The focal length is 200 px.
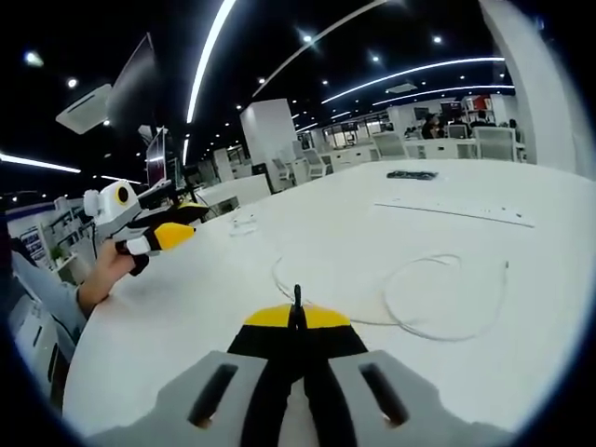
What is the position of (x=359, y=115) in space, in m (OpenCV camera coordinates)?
(1.897, -3.176, 5.116)

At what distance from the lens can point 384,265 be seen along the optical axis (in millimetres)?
178

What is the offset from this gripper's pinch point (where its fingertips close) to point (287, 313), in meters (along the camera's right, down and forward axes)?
(-0.017, -0.004, -0.027)

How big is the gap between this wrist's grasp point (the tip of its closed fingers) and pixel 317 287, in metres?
0.052

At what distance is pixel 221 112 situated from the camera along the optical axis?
14.608 feet

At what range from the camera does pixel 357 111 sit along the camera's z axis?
16.830 ft

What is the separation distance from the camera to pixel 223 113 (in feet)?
14.893

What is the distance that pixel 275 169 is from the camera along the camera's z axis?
466.9cm

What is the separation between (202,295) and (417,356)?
223mm

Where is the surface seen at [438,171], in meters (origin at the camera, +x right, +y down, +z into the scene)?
(0.422, -0.147, 0.464)

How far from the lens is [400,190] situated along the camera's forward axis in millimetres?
388

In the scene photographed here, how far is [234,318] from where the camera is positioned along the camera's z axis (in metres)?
0.159

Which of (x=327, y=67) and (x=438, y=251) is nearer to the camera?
(x=438, y=251)

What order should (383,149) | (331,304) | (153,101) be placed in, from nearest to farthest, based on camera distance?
(331,304)
(383,149)
(153,101)

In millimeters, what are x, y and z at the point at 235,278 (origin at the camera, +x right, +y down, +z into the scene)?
(-77, 72, 227)

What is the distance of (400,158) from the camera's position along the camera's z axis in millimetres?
1919

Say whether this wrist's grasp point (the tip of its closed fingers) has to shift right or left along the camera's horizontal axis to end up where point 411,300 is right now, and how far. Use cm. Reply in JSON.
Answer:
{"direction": "right", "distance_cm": 7.8}

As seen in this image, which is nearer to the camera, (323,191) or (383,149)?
(323,191)

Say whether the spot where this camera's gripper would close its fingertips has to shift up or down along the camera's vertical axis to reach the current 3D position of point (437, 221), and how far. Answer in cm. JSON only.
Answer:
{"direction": "up", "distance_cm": 5.5}

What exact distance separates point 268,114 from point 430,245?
205.88 inches

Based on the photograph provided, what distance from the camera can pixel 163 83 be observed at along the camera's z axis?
2.199 metres

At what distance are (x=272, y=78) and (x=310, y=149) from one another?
6.945 feet

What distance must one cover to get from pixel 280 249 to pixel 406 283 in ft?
0.589

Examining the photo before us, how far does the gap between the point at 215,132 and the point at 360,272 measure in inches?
245.00

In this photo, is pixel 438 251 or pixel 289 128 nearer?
pixel 438 251

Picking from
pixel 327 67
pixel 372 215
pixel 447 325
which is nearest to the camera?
pixel 447 325

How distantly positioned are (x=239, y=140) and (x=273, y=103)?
1540 mm
